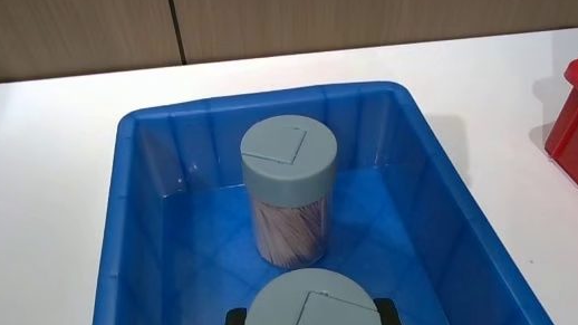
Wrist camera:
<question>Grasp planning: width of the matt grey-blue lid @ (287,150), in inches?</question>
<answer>Roughly 1.7 in</answer>
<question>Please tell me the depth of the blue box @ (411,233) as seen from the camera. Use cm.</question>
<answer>Roughly 27.3 cm</answer>
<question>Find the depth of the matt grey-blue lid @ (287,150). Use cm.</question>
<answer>Roughly 21.5 cm</answer>
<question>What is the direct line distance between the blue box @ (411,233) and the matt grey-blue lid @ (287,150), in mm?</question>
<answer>Roughly 107 mm</answer>
